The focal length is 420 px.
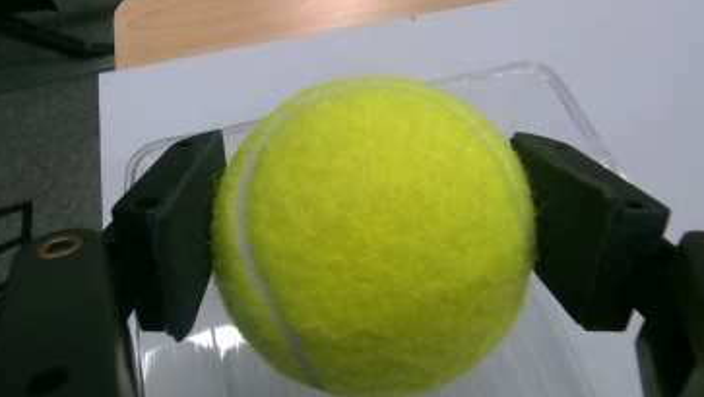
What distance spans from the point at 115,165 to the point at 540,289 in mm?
228

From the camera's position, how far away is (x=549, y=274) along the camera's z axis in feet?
0.312

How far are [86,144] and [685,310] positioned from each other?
47.16 inches

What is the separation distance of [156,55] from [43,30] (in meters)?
1.042

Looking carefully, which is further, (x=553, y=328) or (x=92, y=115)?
(x=92, y=115)

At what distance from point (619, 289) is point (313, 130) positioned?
6.7 cm

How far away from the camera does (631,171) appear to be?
23.1cm

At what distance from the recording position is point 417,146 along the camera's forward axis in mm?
82

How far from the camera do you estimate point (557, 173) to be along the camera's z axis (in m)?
0.092

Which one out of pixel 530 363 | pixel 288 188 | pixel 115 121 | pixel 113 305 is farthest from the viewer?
pixel 115 121

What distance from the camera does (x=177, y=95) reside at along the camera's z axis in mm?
248

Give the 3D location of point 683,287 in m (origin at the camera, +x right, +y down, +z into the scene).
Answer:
(0.053, 0.014, 0.069)

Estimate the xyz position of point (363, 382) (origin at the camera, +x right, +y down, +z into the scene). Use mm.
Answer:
(2, 37, 84)

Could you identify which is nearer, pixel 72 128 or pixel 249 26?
pixel 249 26

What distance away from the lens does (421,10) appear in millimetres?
315

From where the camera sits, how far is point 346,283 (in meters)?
0.078

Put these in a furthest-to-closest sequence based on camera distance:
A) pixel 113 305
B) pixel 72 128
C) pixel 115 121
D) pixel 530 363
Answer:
pixel 72 128
pixel 115 121
pixel 530 363
pixel 113 305

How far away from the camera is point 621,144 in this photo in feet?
0.782

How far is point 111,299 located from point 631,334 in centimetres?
21.3

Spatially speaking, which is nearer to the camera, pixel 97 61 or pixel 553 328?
pixel 553 328

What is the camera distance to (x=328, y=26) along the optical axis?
30.6 centimetres

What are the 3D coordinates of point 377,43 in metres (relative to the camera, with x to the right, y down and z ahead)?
(0.016, -0.099, 0.268)

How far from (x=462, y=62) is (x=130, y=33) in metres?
0.236
